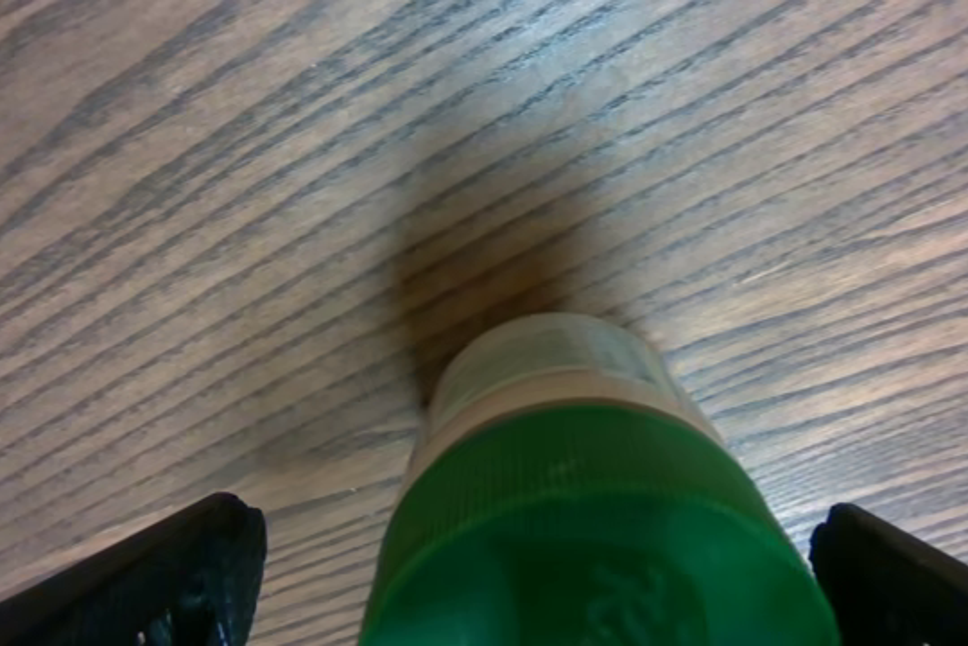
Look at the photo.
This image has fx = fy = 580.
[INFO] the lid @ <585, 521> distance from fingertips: 29 millimeters.
